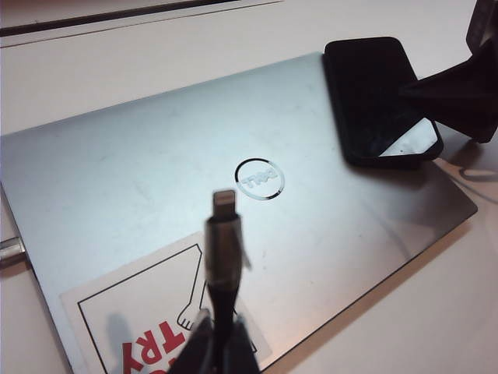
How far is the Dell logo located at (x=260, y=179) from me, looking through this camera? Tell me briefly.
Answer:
The Dell logo located at (x=260, y=179) lies at roughly 28.1 cm from the camera.
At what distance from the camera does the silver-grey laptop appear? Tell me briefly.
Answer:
In camera coordinates, the silver-grey laptop has a depth of 25.1 cm.
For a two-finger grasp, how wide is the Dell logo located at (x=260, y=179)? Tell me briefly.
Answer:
The Dell logo located at (x=260, y=179) measures 4.0 cm across.
